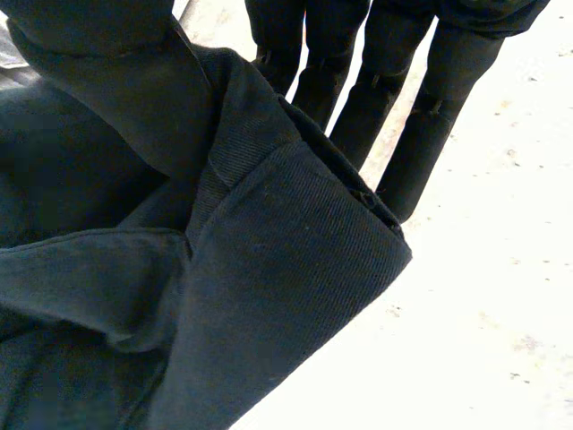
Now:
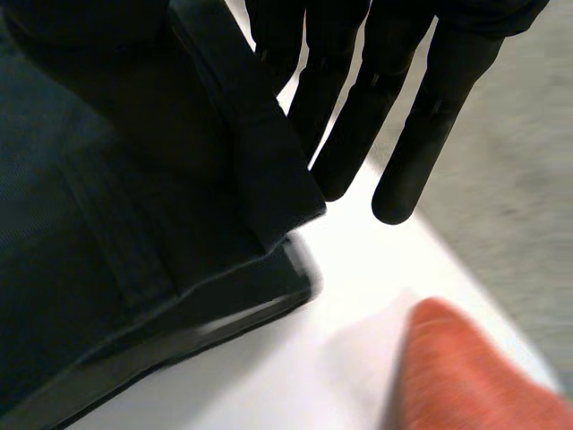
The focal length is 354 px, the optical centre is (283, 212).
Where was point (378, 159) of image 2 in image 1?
[385, 337]
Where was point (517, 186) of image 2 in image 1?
[518, 350]
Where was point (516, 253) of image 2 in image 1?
[540, 414]
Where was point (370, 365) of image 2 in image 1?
out of view
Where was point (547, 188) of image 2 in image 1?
[544, 349]
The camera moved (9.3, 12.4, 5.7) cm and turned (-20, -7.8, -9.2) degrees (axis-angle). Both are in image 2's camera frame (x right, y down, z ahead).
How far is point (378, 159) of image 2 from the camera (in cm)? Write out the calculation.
Same point in image 1: (385, 337)
Lens distortion: small
Without the rotation = (385, 337) rotated by (20, 7.8, 9.2) degrees = (420, 229)
Parallax in y = 229 − 159 = 70 px
Pixels from centre = 229 − 212 = 17 px
Depth = (focal length × move down − pixels from centre × move ahead) / parallax = (354 × 12.4 − 17 × 5.7) / 70 = (4389.6 − 96.9) / 70 = 4292.7 / 70 = 61.3 cm
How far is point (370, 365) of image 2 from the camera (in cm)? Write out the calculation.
Same point in image 1: out of view, so can't triangulate
Depth ≈ 29.2 cm
